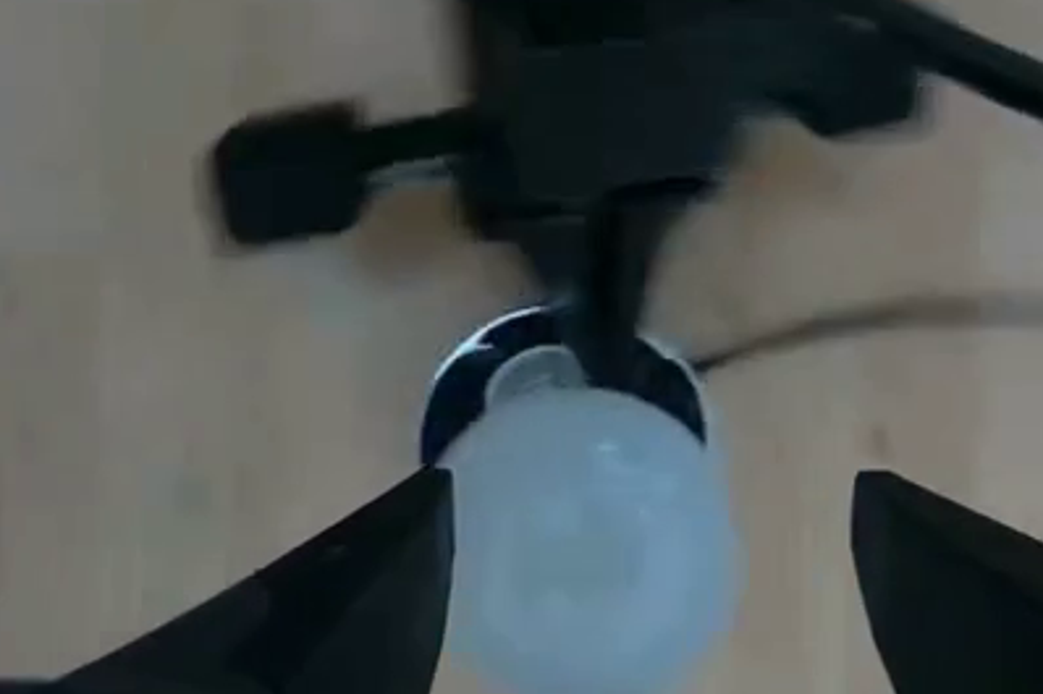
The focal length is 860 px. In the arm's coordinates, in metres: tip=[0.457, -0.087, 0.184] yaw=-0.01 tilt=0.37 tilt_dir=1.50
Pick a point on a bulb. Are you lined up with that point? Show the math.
Bulb: at (604, 637)
Spot straight below the gripper: (585, 412)
Offset right in the picture ≈ -0.003 m
Offset up in the picture ≈ -0.031 m
Picture right, in the arm's axes = (cos(yaw), sin(yaw)) = (cos(-0.01), sin(-0.01)) = (1.000, -0.010)
Picture up, in the arm's axes = (-sin(yaw), cos(yaw)) = (0.010, 1.000)
Move = offset right * picture right + offset up * picture up = -0.003 * (1.000, -0.010) + (-0.031) * (0.010, 1.000) = (-0.003, -0.031) m
Goal = tip + move = (0.457, -0.087) + (-0.003, -0.031) = (0.454, -0.118) m
Length of the move = sqrt((-0.003)^2 + (-0.031)^2) = 0.031 m
Lined up (within 0.02 m)? 0.031 >= 0.02, so no
